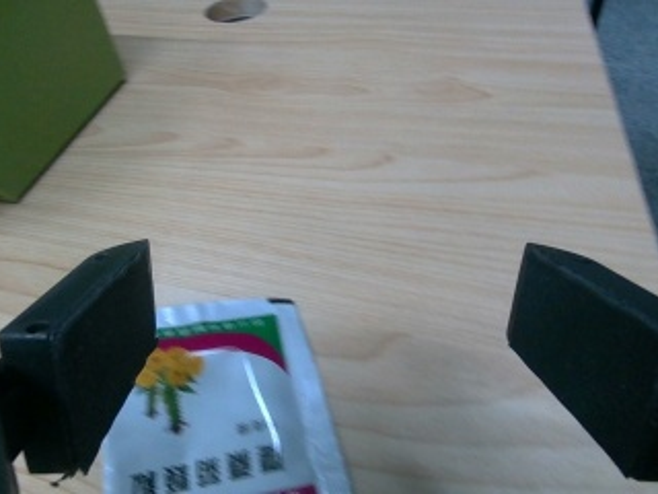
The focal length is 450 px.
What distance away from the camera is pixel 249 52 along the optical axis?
30.1 centimetres

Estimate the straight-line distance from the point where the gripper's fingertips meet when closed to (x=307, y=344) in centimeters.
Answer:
5.3

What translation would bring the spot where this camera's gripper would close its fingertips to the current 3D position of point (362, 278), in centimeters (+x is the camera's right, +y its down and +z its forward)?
(1.5, 0.6, 6.5)

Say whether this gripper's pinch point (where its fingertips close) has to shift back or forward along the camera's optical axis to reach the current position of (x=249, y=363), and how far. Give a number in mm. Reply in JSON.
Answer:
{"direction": "forward", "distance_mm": 28}

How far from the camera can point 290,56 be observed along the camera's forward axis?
29.4cm

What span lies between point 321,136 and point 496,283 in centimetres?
11.5

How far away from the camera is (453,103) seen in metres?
0.25

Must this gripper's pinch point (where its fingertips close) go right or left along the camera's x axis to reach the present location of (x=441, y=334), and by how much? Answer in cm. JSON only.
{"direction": "right", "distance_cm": 4.1}

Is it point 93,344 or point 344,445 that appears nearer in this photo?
point 93,344

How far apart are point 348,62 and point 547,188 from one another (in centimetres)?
14.6

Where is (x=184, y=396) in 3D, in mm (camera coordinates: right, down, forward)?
(-44, 45, 131)

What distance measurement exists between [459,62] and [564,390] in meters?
0.24

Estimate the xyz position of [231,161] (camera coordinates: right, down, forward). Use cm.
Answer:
(-5.0, -4.4, 22.6)

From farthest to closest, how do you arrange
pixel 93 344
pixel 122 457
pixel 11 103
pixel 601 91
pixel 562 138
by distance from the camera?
pixel 601 91
pixel 562 138
pixel 11 103
pixel 122 457
pixel 93 344

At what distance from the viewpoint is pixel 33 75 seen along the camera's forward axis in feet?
0.69

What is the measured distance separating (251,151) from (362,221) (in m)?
0.07

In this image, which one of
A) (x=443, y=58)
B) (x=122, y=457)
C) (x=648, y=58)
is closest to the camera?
(x=122, y=457)

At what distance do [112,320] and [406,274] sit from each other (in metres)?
0.13

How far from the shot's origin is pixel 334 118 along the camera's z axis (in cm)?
24.6

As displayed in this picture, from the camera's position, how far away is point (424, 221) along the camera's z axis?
0.645 ft

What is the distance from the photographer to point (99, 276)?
0.237 ft

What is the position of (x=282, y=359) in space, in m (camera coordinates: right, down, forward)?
(-0.016, 0.037, 0.149)

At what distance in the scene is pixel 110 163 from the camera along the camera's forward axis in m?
0.23

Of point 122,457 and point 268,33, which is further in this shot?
point 268,33

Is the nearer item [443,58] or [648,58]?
[443,58]

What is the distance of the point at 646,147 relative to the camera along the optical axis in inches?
46.26

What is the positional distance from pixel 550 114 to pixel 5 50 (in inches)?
10.57
